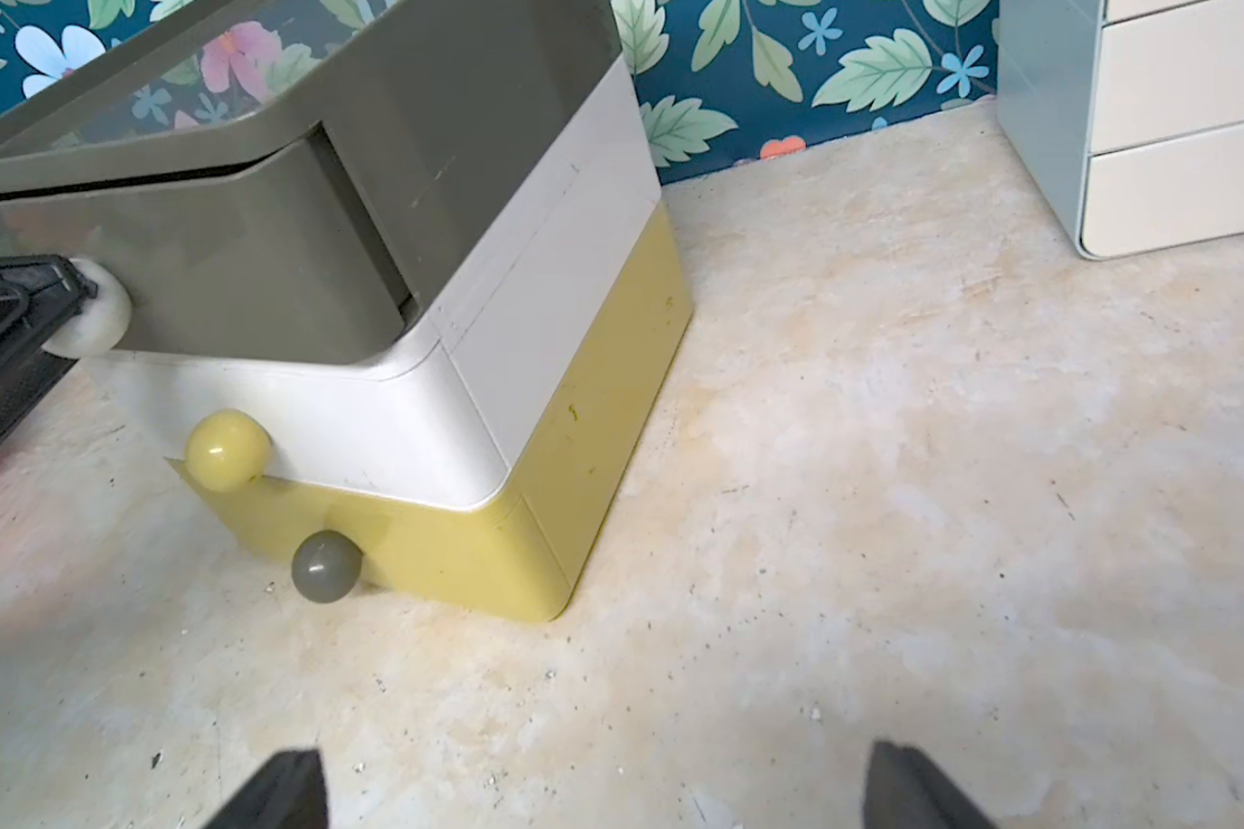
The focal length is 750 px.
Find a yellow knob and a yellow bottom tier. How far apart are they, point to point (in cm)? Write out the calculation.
Yellow knob: at (229, 446), depth ≈ 27.5 cm
Yellow bottom tier: at (497, 558), depth ≈ 28.6 cm
Gap across the image ≈ 10.6 cm
Depth gap = 28.6 - 27.5 = 1.1 cm
Total distance = √(gap across the image² + depth gap²) = √(10.6² + 1.1²) = 10.7 cm
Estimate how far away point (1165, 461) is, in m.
0.28
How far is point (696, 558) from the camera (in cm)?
31.3
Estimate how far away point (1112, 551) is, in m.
0.26
